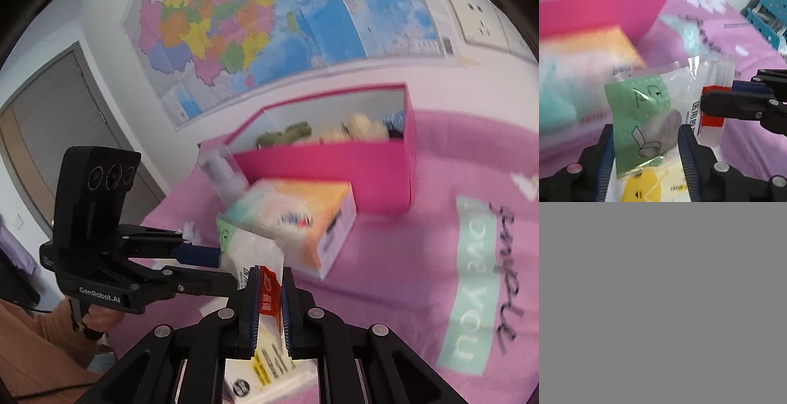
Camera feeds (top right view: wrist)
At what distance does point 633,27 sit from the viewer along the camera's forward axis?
22.4cm

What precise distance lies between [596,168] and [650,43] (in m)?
0.22

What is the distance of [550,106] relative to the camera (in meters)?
0.12

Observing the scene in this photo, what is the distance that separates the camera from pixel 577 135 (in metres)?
0.16

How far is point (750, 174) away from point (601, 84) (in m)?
0.21

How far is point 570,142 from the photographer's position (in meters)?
0.16

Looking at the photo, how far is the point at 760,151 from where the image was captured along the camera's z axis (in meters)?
0.25

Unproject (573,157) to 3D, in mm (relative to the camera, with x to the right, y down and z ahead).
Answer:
(-78, 52, 161)

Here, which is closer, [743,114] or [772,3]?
[743,114]

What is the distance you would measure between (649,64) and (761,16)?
2.459 feet

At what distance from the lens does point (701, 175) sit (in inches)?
3.21

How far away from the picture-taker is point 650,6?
20.5 cm

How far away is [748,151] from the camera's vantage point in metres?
0.24

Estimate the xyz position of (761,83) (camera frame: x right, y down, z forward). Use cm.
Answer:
(8.8, -1.4, 16.2)

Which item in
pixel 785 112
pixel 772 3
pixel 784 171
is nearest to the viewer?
pixel 785 112

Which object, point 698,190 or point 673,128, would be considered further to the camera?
point 673,128

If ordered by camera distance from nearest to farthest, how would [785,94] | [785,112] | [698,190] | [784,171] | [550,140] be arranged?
[698,190]
[785,112]
[550,140]
[785,94]
[784,171]

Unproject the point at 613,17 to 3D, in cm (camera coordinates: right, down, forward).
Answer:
(-5.0, -8.5, 18.6)

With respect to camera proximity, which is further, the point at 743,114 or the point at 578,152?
the point at 578,152

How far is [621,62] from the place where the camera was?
0.17m

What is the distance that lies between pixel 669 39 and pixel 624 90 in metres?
0.21

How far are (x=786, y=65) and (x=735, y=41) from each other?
17.4 cm

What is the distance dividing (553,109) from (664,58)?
177mm
